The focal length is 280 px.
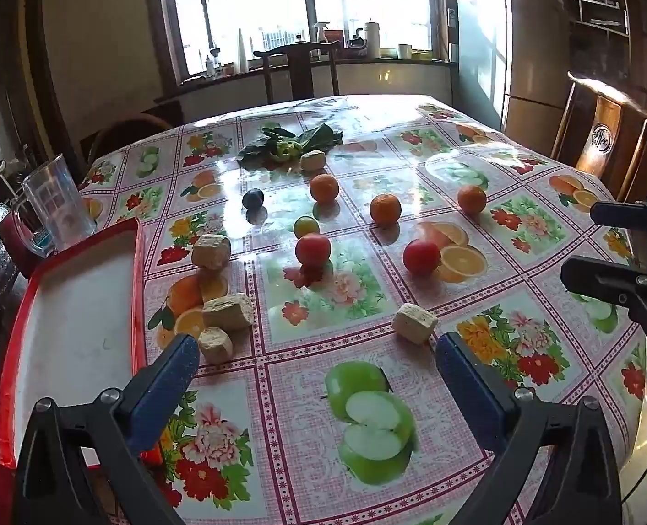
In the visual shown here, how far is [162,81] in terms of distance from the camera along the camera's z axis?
121.2cm

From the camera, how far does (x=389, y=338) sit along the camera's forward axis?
198mm

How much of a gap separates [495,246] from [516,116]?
139.1 centimetres

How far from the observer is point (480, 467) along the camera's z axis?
0.386 feet

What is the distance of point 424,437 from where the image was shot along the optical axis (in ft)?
0.461

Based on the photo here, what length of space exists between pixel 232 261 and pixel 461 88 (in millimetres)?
1869

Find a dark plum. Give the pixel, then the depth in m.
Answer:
(252,198), 0.325 m

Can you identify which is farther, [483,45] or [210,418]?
[483,45]

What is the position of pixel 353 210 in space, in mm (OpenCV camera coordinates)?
(34, -60, 322)

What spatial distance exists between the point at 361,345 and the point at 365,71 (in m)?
1.712

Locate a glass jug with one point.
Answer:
(58, 205)

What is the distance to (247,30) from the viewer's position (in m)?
1.224

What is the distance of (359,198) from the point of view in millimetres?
339

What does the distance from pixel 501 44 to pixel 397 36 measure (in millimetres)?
700

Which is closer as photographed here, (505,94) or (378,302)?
(378,302)

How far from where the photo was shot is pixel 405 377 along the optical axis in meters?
0.174

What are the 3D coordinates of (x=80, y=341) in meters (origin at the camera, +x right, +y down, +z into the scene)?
(-0.247, 0.084, 0.199)

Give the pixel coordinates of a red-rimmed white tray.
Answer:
(73, 328)

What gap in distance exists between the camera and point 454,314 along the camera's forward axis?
0.206 meters

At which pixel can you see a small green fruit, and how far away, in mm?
(306, 226), 273 mm

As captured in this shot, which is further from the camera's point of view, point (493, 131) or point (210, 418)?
point (493, 131)
